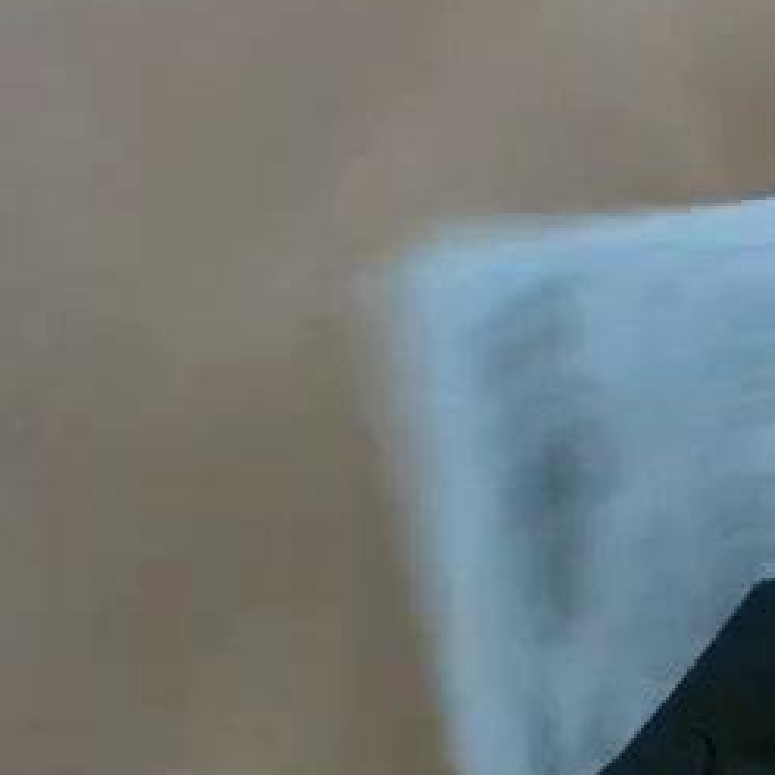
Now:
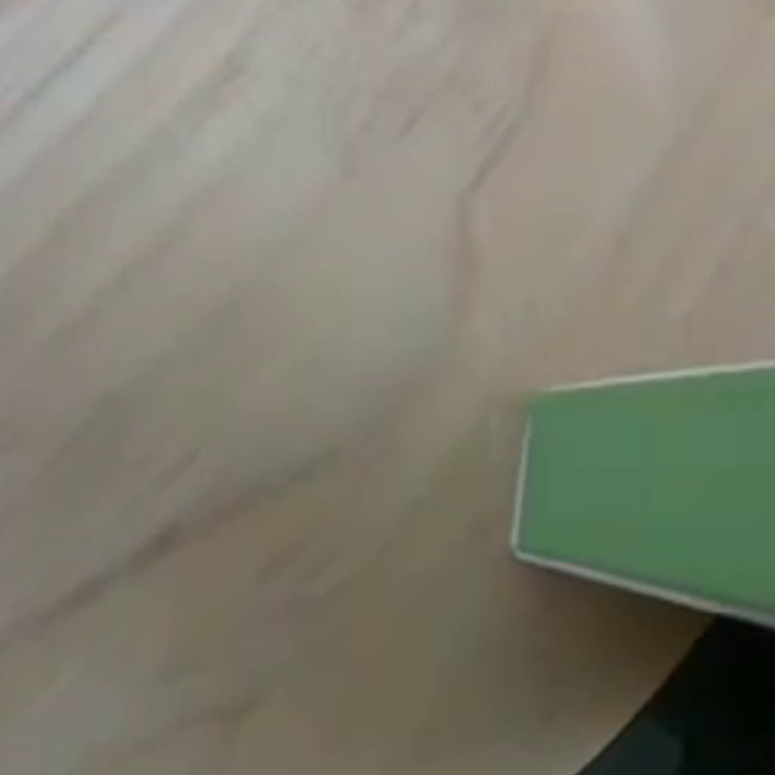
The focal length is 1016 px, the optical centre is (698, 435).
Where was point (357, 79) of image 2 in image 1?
[485, 174]
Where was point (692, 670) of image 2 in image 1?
on the gripper
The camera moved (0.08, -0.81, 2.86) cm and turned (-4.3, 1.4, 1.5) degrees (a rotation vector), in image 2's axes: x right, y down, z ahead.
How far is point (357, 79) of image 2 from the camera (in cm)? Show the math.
Match in image 1: (485, 174)
Lens distortion: small
Corrected for the turn = (485, 174) rotated by (4.3, -1.4, -1.5) degrees = (446, 95)
Disparity in x = 446 − 357 = 89 px
Pixels from centre = 446 − 698 = -252 px
Depth = (focal length × move right − pixels from centre × move ahead) / disparity = (1016 × 0.08 − (-252) × 2.86) / 89 = (81.28 − (-720.72)) / 89 = 802 / 89 = 9.0 cm
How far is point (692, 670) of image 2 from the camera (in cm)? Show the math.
Match in image 1: it moves with the camera, so can't triangulate
Depth ≈ 8.2 cm
